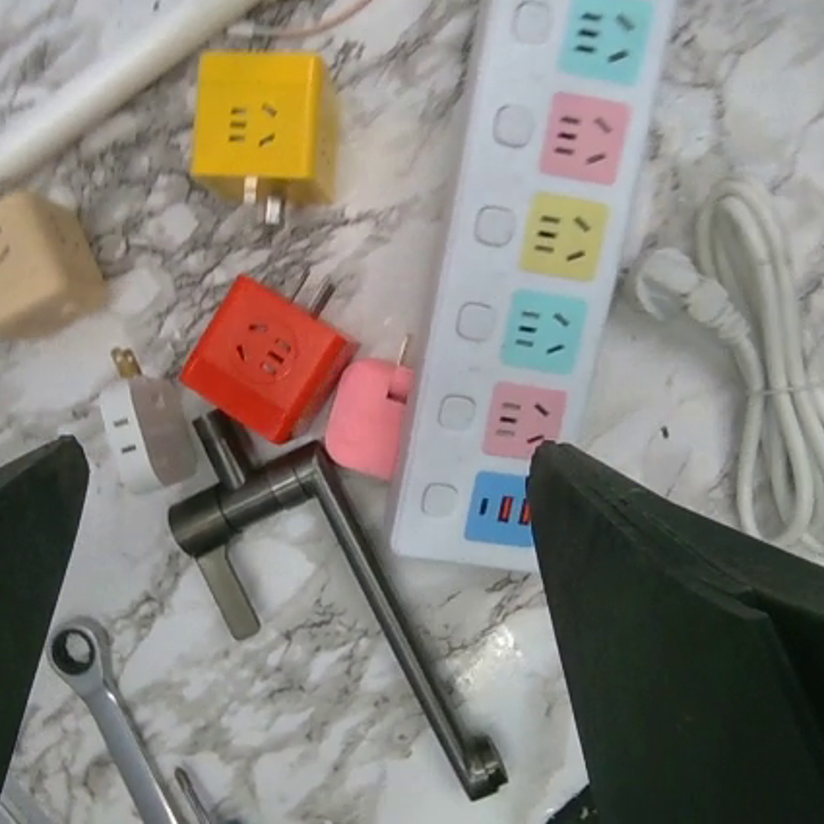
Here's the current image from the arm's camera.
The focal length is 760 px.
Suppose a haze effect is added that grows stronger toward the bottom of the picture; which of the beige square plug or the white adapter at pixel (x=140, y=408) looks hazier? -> the white adapter
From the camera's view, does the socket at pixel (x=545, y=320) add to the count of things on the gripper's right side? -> yes
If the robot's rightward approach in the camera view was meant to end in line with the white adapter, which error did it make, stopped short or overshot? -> overshot
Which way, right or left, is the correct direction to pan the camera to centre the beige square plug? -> left
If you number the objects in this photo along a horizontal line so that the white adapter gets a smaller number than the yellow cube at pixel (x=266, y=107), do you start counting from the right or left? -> left
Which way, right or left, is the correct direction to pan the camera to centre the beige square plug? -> left
